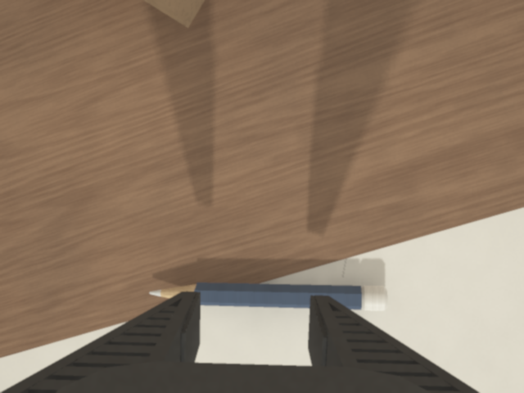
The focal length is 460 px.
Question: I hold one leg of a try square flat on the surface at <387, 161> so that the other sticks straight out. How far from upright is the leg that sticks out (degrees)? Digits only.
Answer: 0

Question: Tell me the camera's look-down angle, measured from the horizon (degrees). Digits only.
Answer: 81

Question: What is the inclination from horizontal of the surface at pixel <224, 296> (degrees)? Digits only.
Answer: 0

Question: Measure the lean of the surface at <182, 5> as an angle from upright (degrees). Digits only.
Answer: 0

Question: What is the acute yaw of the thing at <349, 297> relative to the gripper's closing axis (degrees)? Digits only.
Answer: 2

